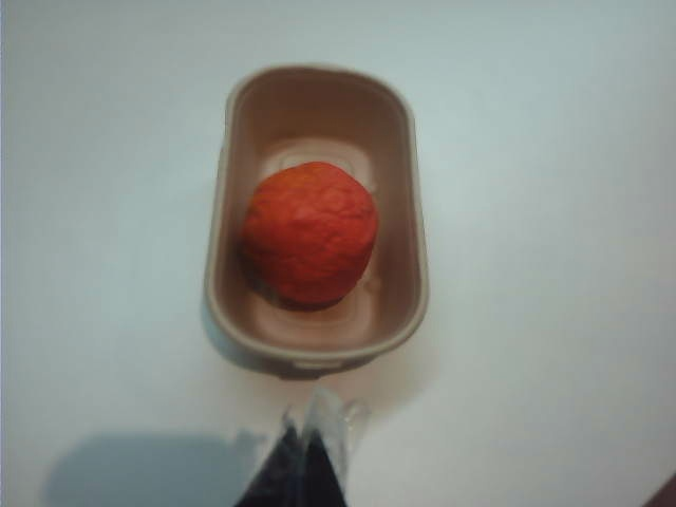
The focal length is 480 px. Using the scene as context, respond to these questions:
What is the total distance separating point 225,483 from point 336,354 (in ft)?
0.291

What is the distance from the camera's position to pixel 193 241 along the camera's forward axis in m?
0.294

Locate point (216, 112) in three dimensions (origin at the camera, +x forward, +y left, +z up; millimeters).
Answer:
(337, 92, 100)

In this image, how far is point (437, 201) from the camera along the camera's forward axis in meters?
0.330

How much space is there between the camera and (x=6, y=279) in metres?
0.270

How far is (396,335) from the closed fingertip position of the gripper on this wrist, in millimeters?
144

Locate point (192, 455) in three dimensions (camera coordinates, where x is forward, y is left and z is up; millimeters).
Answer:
(244, 78, -102)

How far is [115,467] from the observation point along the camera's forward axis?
0.238m

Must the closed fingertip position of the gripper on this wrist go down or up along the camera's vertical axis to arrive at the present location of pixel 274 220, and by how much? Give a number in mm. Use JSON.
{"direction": "up", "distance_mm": 55}

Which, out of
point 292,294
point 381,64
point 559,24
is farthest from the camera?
point 559,24

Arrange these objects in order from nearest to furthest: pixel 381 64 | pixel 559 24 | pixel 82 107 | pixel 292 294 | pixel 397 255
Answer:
pixel 292 294, pixel 397 255, pixel 82 107, pixel 381 64, pixel 559 24

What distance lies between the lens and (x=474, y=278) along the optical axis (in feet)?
1.012

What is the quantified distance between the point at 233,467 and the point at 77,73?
283 mm

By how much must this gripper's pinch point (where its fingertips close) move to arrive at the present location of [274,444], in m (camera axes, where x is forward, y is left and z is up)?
(0.156, 0.029, -0.061)

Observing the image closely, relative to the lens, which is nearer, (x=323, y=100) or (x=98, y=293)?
(x=98, y=293)

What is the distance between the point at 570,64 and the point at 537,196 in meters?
0.145

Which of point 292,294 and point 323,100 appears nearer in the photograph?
point 292,294

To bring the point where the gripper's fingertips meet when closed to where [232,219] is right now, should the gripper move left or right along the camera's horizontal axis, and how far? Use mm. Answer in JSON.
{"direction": "left", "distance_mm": 52}

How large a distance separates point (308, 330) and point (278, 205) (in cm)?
8.0

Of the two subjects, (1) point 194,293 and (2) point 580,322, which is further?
(2) point 580,322

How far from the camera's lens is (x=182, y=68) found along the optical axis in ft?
1.147

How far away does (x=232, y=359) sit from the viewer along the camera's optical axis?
0.877 feet

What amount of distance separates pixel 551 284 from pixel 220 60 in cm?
28.3

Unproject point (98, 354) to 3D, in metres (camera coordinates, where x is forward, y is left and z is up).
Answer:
(0.259, 0.134, -0.054)

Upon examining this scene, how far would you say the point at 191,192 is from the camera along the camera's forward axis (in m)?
0.308

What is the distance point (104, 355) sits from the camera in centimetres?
26.0

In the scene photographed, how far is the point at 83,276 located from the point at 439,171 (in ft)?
0.779
